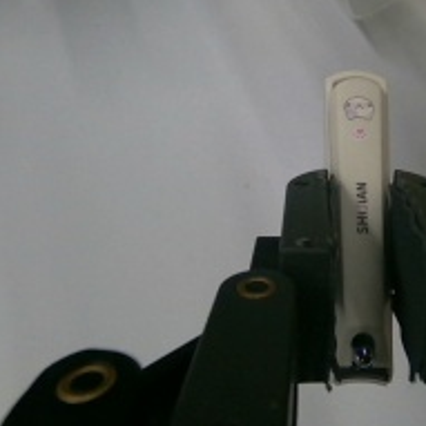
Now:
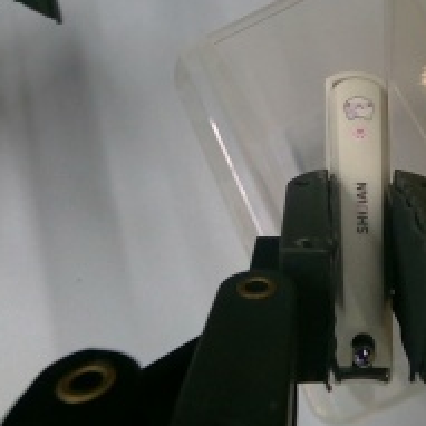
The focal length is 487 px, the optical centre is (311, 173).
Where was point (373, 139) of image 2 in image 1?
moved
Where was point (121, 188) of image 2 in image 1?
out of view
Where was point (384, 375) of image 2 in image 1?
on the gripper
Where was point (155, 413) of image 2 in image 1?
on the gripper
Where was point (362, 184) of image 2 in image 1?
moved
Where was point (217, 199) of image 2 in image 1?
out of view
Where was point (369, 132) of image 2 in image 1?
moved
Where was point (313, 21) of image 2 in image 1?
out of view
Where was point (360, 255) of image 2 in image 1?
moved
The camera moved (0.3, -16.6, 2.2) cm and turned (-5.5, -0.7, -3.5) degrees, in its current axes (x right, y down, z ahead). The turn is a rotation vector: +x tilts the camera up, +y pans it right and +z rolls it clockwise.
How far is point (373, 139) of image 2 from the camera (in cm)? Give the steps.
In image 1: it moved, so can't triangulate
Depth: about 9.0 cm
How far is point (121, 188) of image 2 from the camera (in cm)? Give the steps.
In image 1: out of view, so can't triangulate
Depth: about 25.0 cm
